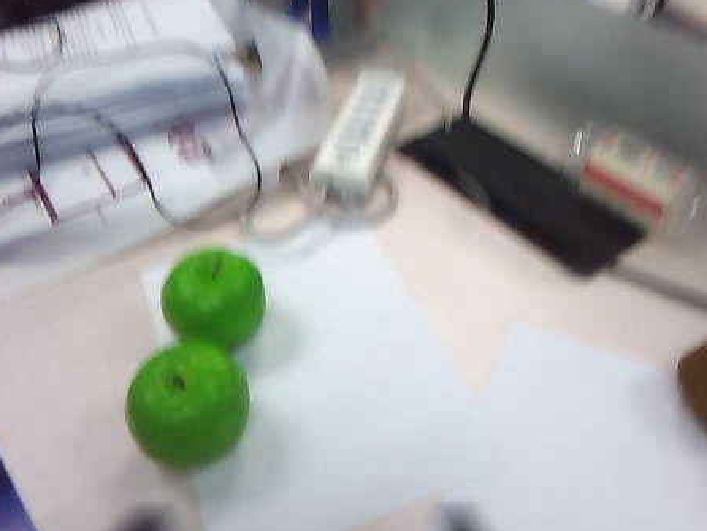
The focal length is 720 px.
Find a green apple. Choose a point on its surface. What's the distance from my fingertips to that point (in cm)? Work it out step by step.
Where the fingertips would meet: at (306, 511), depth ≈ 9.6 cm
Green apple: at (186, 406), depth ≈ 46.0 cm
Ahead = object depth - fingertip depth = 46.0 - 9.6 = 36.4 cm
Right of the fingertips ≈ -11.0 cm
Down from the fingertips ≈ 7.5 cm
Straight-line distance = √(ahead² + right² + down²) = √(36.4² + (-11.0)² + 7.5²) = 38.8 cm
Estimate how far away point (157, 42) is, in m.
0.795
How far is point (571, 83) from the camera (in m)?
0.744
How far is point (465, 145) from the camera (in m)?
0.773
